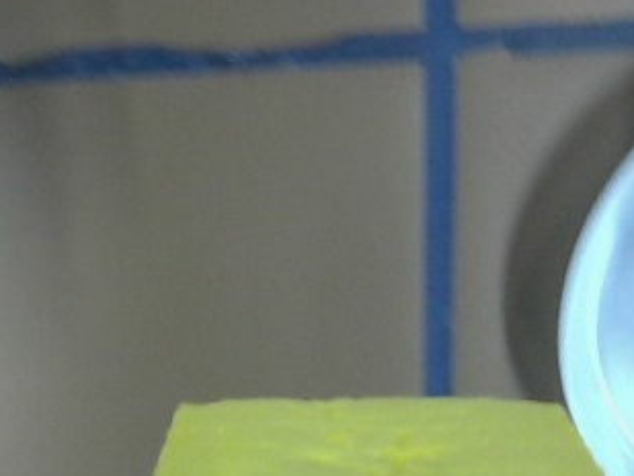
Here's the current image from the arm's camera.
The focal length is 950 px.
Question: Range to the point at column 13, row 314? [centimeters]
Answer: Around 30.7 centimeters.

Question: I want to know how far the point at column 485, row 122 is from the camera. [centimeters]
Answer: Around 29.1 centimeters.

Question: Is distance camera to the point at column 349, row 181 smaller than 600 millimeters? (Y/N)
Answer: Y.

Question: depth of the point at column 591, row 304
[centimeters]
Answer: Around 29.8 centimeters.

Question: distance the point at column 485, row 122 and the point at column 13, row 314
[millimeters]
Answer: Around 163 millimeters.

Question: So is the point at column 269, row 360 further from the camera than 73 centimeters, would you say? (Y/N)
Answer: N.

